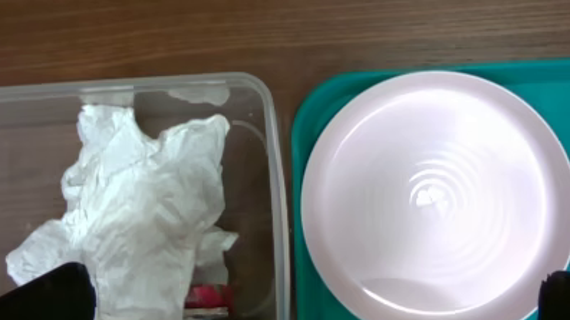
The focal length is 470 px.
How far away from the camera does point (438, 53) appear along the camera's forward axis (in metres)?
0.34

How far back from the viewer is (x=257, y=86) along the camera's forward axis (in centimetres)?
26.1

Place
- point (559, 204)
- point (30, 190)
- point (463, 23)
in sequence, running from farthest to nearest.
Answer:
point (30, 190) → point (463, 23) → point (559, 204)

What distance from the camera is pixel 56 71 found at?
15.27 inches

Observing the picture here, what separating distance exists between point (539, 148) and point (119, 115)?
0.29 m

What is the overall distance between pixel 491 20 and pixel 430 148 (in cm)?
10.8

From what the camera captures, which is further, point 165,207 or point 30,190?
point 30,190

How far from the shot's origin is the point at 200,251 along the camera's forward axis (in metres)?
0.33

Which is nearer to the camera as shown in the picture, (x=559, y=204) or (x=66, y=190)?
(x=559, y=204)

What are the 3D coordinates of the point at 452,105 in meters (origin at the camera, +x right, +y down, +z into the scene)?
(0.119, -0.039, 0.321)

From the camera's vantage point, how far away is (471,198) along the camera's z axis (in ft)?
1.08

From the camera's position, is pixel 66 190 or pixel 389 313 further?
pixel 66 190

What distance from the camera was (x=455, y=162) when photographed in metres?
0.33

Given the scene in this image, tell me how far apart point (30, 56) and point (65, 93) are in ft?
0.41

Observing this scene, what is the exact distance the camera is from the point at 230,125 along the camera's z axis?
362 mm

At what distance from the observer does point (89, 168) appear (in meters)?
0.34

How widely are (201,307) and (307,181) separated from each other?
11.0cm

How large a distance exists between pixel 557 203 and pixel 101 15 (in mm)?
374

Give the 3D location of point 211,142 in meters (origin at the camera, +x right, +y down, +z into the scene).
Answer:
(-0.054, -0.013, 0.352)

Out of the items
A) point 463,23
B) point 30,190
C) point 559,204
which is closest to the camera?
point 559,204

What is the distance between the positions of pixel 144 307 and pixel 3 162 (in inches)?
7.08

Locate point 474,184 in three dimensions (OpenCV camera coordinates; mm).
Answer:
(136, 18, 328)

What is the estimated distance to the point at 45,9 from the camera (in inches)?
15.34
